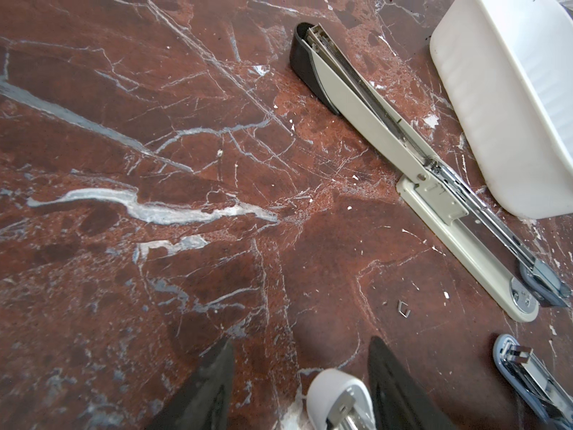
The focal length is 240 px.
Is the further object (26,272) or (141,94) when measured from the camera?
(141,94)

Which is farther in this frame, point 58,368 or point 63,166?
point 63,166

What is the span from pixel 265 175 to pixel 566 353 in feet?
0.959

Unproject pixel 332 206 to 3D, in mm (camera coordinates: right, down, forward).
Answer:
(34, -6, 175)

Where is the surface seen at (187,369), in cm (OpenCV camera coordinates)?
(-4.9, 7.2, 12.4)

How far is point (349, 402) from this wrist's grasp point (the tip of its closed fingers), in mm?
37

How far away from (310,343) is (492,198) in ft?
0.732

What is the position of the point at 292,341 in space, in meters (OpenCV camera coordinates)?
(0.004, 0.069, 0.141)

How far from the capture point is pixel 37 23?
15.6 centimetres

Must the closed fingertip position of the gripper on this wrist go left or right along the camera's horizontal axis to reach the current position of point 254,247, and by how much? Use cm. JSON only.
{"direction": "left", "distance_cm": 2.4}

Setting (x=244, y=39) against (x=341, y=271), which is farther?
(x=244, y=39)

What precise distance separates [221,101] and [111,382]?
16.3 cm

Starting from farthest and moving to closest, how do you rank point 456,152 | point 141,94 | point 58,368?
point 456,152, point 141,94, point 58,368

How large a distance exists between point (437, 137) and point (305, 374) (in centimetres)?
22.8

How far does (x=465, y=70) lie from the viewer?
0.735 ft

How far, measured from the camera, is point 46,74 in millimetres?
149

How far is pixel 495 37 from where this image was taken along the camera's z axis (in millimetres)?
194

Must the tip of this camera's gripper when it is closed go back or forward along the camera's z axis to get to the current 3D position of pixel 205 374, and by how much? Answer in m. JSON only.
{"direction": "back", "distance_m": 0.019}

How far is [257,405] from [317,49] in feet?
0.725

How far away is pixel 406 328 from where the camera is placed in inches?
6.38

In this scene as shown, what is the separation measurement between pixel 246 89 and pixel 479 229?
0.203m

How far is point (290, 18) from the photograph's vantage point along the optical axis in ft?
0.729

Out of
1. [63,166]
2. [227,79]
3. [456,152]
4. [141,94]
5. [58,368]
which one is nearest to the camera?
[58,368]

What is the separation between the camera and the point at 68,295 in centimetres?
12.1

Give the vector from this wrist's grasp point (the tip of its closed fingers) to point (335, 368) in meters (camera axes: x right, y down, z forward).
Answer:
(0.024, 0.035, 0.048)

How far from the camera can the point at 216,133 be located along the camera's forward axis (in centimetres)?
16.7

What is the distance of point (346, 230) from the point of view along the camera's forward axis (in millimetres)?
172
